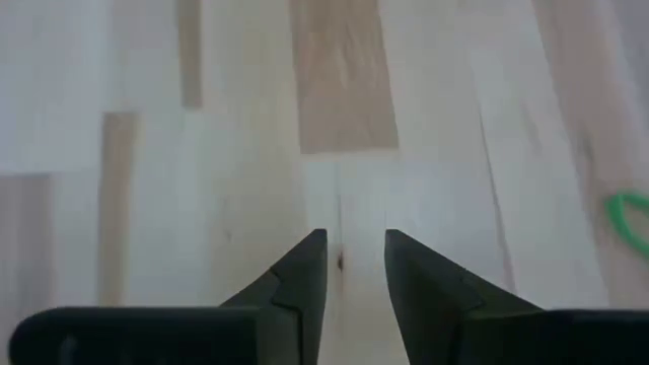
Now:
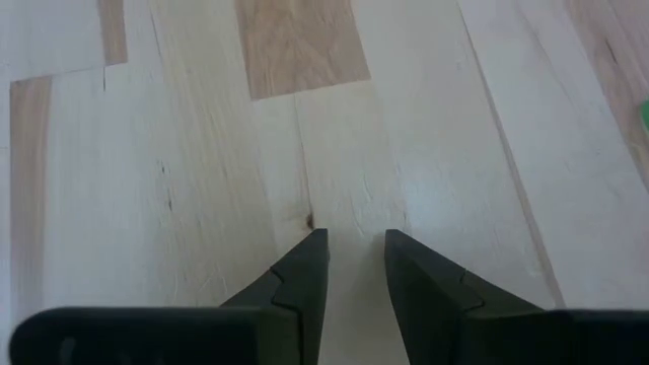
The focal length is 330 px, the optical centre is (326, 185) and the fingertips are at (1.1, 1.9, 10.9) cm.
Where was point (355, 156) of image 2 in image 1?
[380, 211]
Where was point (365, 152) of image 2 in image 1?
[388, 208]
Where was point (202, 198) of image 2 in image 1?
[256, 235]
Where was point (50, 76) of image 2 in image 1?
[137, 113]
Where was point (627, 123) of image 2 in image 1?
[594, 210]
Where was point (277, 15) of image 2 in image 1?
[329, 84]
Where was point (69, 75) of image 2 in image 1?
[152, 113]
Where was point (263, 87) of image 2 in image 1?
[312, 144]
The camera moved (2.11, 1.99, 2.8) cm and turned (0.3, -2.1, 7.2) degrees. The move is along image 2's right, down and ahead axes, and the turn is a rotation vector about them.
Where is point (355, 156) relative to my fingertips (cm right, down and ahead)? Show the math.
Match in image 1: (380, 211)
Lens distortion: small
Corrected for the turn = (380, 211) rotated by (-0.3, 2.1, -7.2) degrees = (395, 205)
Parallax in y = 205 - 156 = 49 px
Pixels from centre = 205 - 185 = 20 px
Depth = (focal length · move down - pixels from centre · move ahead) / parallax = (330 · 1.99 - 20 · 2.8) / 49 = (656.7 - 56) / 49 = 600.7 / 49 = 12.3 cm
Right of the camera = (x - centre x) · depth / focal length = (355 - 326) · 12.3 / 330 = 1.1 cm
Down from the camera = (y - centre y) · depth / focal length = (156 - 185) · 12.3 / 330 = -1.1 cm
From the fingertips = (right, down, depth) - fingertips = (1.1, -1.1, 12.3) - (1.1, 1.9, 10.9) = (0.0, -3.0, 1.4) cm
If I closed now, would that point be between the fingertips? no
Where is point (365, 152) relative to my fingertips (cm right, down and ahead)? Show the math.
Match in image 1: (388, 208)
Lens distortion: small
Corrected for the turn = (388, 208) rotated by (-0.3, 2.1, -7.2) degrees = (403, 201)
Parallax in y = 201 - 152 = 49 px
Pixels from centre = 201 - 185 = 16 px
Depth = (focal length · move down - pixels from centre · move ahead) / parallax = (330 · 1.99 - 16 · 2.8) / 49 = (656.7 - 44.8) / 49 = 611.9 / 49 = 12.5 cm
Right of the camera = (x - centre x) · depth / focal length = (365 - 326) · 12.5 / 330 = 1.5 cm
Down from the camera = (y - centre y) · depth / focal length = (152 - 185) · 12.5 / 330 = -1.2 cm
From the fingertips = (right, down, depth) - fingertips = (1.5, -1.2, 12.5) - (1.1, 1.9, 10.9) = (0.4, -3.1, 1.6) cm
If I closed now, would that point be between the fingertips? no
